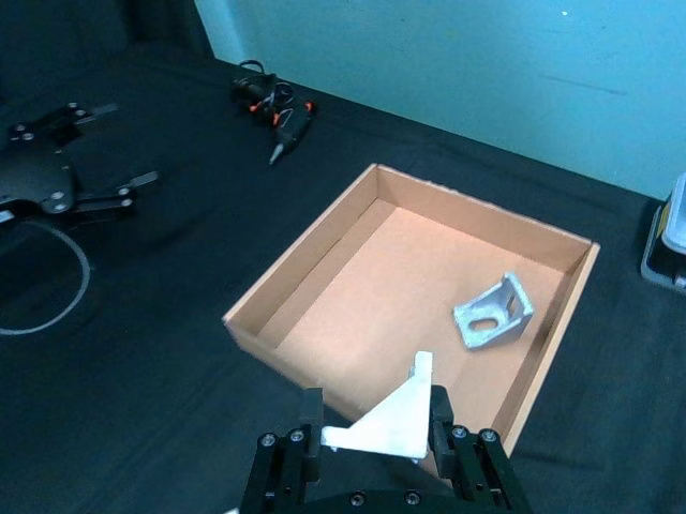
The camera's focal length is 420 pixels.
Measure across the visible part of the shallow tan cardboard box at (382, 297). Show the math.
True size ≈ 20.1 cm
Edges: (278, 258), (551, 360)
Size in pixels = sqrt((551 - 278)^2 + (360 - 258)^2) = 291 px
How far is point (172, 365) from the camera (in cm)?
32.0
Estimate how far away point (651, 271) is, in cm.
32.9
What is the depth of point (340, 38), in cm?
81.5
